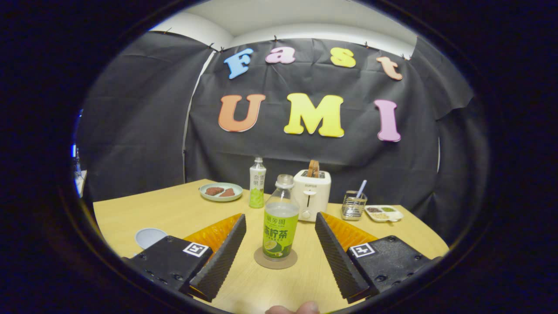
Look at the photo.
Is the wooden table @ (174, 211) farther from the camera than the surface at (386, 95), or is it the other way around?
The surface at (386, 95) is farther.
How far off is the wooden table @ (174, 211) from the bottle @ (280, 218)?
I get 15.7 inches.
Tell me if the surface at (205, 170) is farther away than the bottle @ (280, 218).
yes
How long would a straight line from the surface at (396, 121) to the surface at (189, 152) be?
Around 52.9 inches, point to point.
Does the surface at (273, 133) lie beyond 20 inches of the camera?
yes
